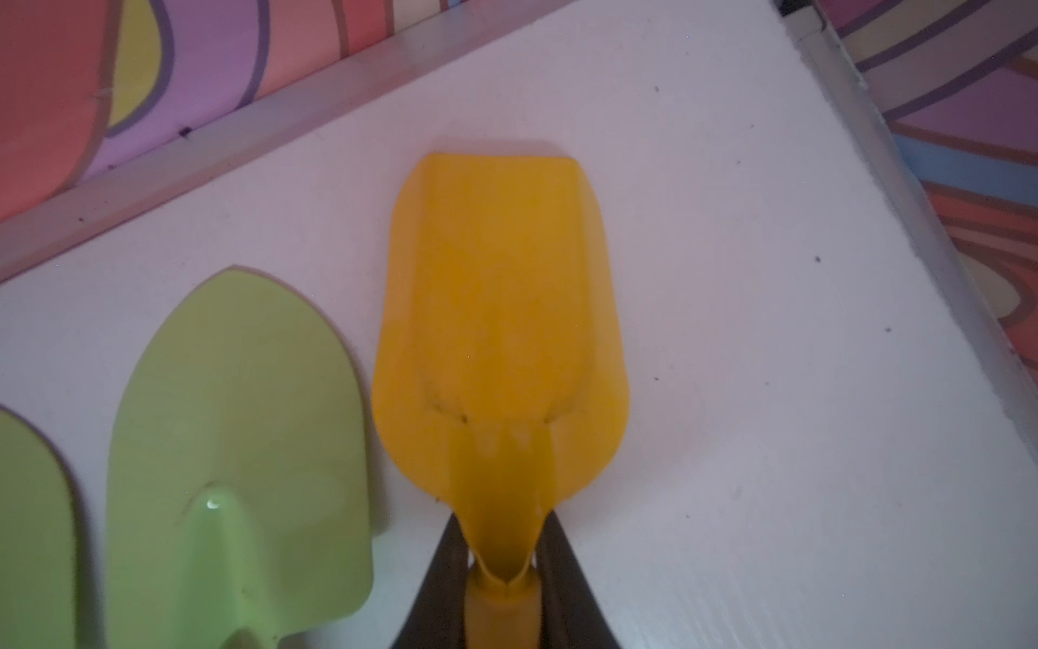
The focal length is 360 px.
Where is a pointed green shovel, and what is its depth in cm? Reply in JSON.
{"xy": [239, 528], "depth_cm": 9.4}
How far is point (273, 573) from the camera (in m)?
0.093
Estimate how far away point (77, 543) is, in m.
0.108
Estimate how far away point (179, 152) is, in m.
0.132
